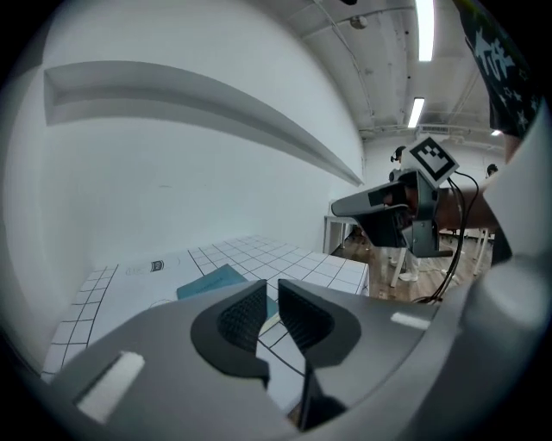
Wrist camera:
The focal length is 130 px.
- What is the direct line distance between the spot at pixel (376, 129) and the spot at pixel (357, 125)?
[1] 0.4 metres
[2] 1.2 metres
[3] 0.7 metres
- [3] 0.7 metres
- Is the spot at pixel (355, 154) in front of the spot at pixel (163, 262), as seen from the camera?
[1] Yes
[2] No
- [2] No
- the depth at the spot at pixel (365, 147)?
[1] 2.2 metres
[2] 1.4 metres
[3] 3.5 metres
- [3] 3.5 metres
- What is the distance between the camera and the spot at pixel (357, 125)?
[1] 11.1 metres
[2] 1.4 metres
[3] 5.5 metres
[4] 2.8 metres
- [4] 2.8 metres
